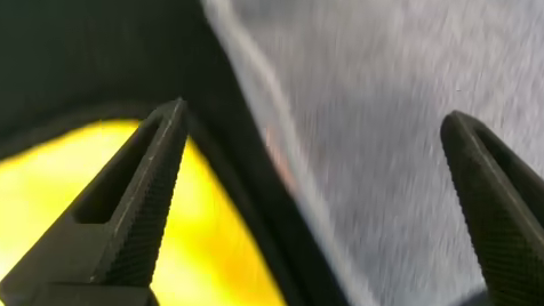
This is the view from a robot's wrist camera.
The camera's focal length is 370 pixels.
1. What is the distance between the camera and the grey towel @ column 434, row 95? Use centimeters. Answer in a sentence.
Relative to the camera, the grey towel @ column 434, row 95 sits at a depth of 15.6 centimetres.
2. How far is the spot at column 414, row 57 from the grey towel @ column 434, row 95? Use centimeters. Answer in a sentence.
A string stretched from the spot at column 414, row 57 to the grey towel @ column 434, row 95 would measure 1.8 centimetres.
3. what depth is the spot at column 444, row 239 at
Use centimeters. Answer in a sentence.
Along the camera's viewing axis, the spot at column 444, row 239 is 15.2 centimetres out.
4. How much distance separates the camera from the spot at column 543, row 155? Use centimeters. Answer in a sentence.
The spot at column 543, row 155 sits 16.0 centimetres from the camera.
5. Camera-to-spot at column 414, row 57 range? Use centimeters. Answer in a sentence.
Relative to the camera, the spot at column 414, row 57 sits at a depth of 15.6 centimetres.
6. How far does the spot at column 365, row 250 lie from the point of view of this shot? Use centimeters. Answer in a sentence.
From the lens, the spot at column 365, row 250 is about 14.9 centimetres away.
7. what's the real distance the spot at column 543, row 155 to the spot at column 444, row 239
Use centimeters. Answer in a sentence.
The spot at column 444, row 239 lies at a distance from the spot at column 543, row 155 of about 6.0 centimetres.
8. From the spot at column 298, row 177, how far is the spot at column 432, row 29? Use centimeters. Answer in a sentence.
From the spot at column 298, row 177 to the spot at column 432, row 29 it is 8.7 centimetres.
